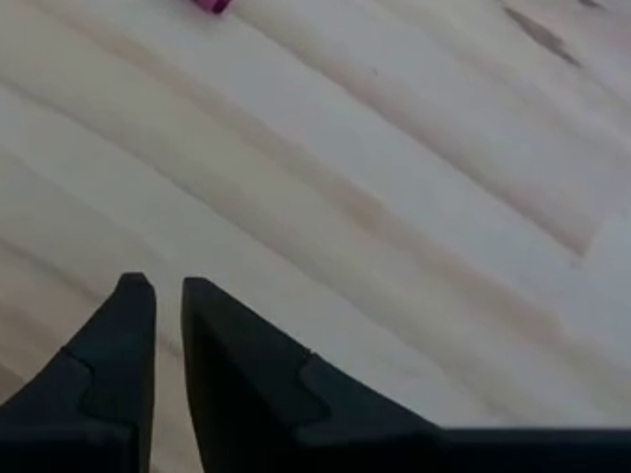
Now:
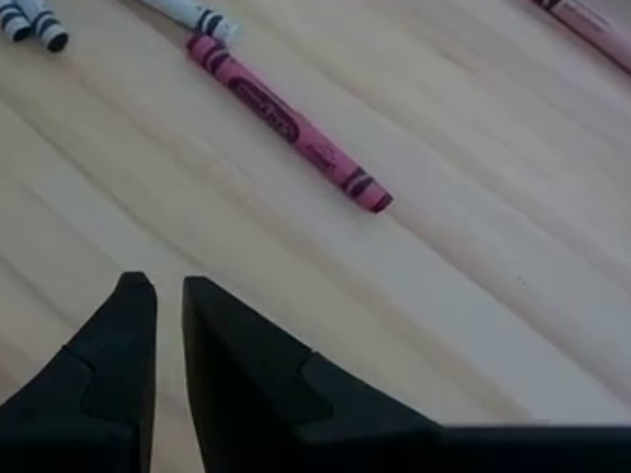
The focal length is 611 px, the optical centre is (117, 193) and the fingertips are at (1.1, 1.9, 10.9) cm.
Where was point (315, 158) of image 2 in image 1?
out of view
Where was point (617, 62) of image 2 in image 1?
out of view
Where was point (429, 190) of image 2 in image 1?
out of view
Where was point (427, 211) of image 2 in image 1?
[271, 4]
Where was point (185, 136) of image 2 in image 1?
out of view
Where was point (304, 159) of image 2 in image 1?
out of view
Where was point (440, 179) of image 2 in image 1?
out of view
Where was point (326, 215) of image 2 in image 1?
[168, 23]
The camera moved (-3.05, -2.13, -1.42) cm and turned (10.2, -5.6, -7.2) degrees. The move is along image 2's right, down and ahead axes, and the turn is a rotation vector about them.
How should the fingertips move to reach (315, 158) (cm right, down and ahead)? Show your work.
Match in image 1: out of view, so can't triangulate
Estimated depth ≈ 19.2 cm
Right of the camera = (x − centre x) × depth / focal length = (315 − 117) × 19.2 / 611 = 6.2 cm
Down from the camera = (y − centre y) × depth / focal length = (158 − 193) × 19.2 / 611 = -1.1 cm
Offset = (right, down, depth) − fingertips = (6.2, -1.1, 19.2) − (1.1, 1.9, 10.9) = (5.1, -3.0, 8.3) cm
Between the fingers? no
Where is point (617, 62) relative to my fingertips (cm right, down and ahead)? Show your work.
Match in image 1: out of view, so can't triangulate
Estimated depth ≈ 20.6 cm
Right of the camera ≈ 17.1 cm
Down from the camera ≈ -4.5 cm
Offset = (right, down, depth) − fingertips = (17.1, -4.5, 20.6) − (1.1, 1.9, 10.9) = (16.0, -6.4, 9.7) cm
Between the fingers? no
